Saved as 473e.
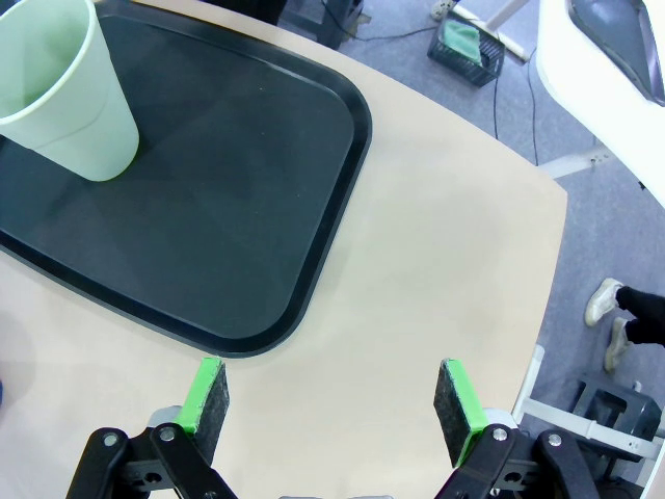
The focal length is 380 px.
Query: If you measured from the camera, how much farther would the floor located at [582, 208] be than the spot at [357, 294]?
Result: 119.1 centimeters
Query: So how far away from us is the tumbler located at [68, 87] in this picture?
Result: 13.3 centimeters
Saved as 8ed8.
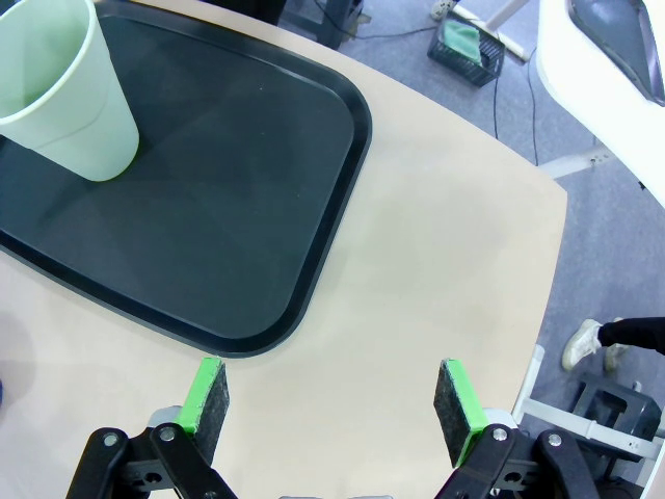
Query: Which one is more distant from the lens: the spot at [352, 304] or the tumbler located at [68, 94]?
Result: the spot at [352, 304]
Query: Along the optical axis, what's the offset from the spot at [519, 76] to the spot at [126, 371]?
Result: -122.7 centimeters
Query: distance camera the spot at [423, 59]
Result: 138.0 centimeters
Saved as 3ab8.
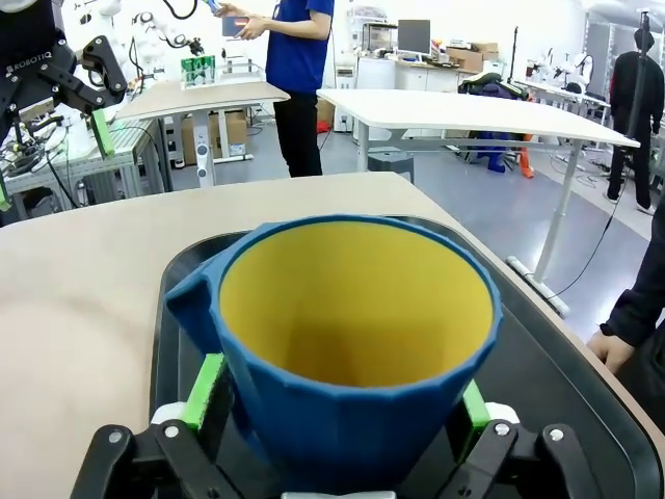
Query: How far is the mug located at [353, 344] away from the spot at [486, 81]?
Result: 335.5 centimeters
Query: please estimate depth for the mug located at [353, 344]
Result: 14.6 centimeters
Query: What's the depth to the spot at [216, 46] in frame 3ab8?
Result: 299.7 centimeters
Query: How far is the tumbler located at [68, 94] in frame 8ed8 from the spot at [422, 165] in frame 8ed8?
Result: 30.2 centimeters
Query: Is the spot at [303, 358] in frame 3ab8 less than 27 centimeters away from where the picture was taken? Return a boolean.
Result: true
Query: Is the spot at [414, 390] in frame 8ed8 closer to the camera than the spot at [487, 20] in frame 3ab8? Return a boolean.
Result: true
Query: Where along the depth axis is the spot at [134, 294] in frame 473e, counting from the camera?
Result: 27.7 centimeters
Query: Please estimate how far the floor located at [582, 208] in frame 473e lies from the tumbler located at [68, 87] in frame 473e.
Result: 192.2 centimeters
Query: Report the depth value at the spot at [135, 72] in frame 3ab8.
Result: 263.9 centimeters
